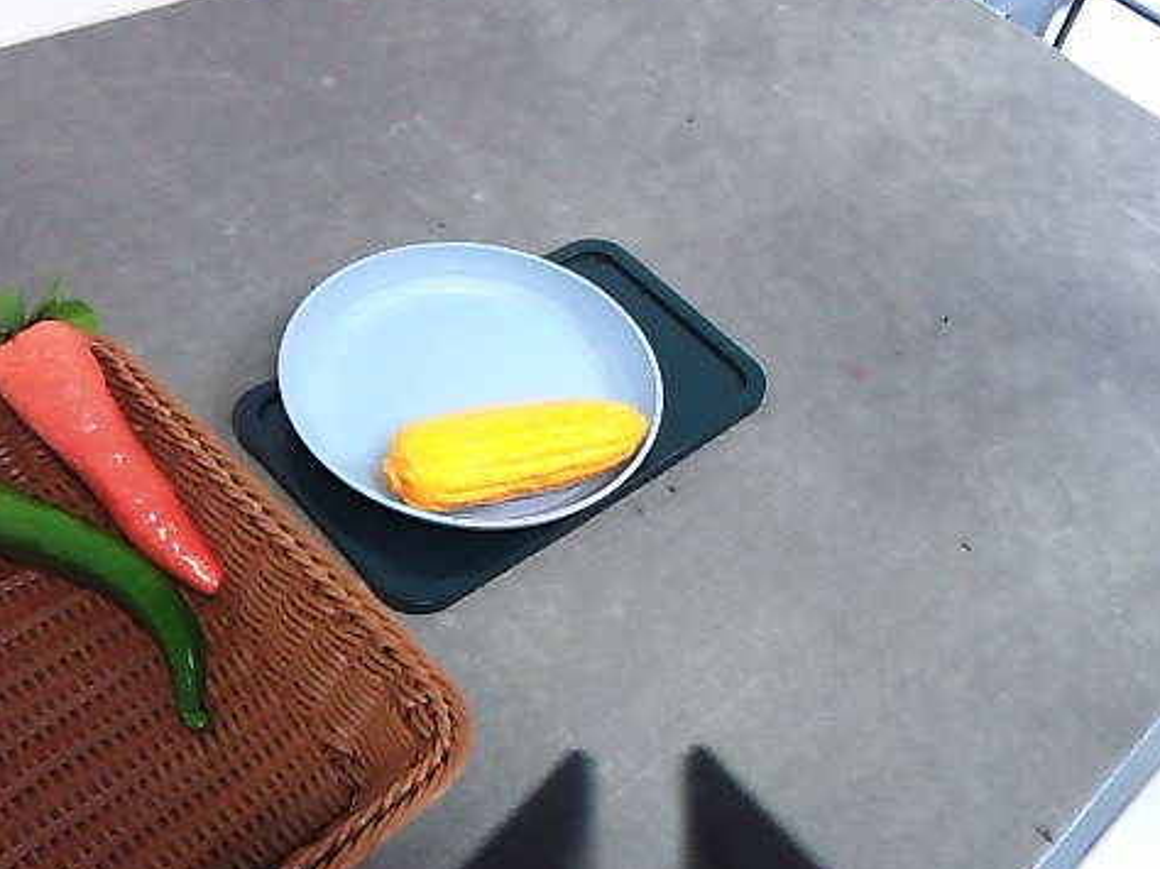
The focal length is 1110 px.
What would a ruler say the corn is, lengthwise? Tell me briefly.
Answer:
Around 13.6 cm long.
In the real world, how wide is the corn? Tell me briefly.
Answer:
That'd be about 4.8 cm.
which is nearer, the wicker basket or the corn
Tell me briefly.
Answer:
The wicker basket sits closer.
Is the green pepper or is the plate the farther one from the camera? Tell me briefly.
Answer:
My answer is the plate.
